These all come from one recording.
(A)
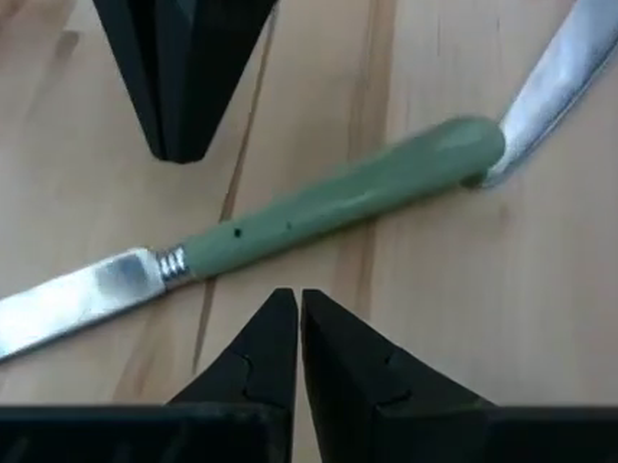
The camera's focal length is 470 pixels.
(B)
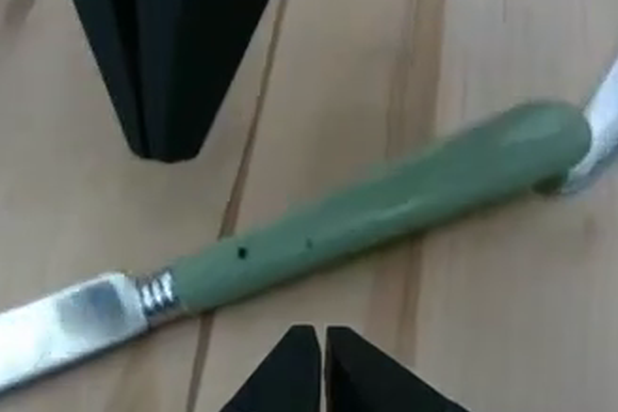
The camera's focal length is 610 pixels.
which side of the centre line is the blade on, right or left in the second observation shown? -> left
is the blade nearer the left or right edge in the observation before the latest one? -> left
